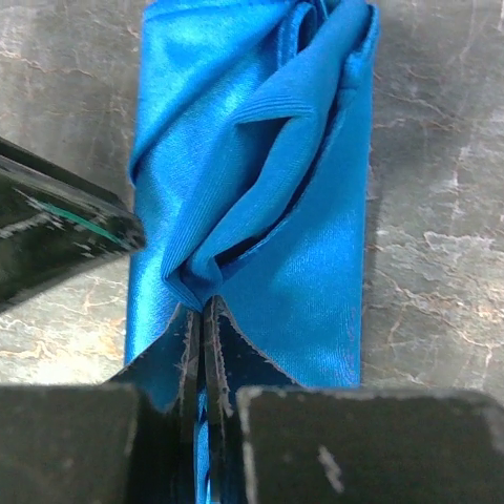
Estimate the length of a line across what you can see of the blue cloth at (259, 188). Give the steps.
Physical size ≈ 8.8 cm
Opposite edges: (134, 182), (364, 194)
Size in the image = √((364 − 134)² + (194 − 182)²) = 230 px
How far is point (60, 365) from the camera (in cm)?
23.9
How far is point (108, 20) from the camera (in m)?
0.20
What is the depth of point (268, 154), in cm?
14.4
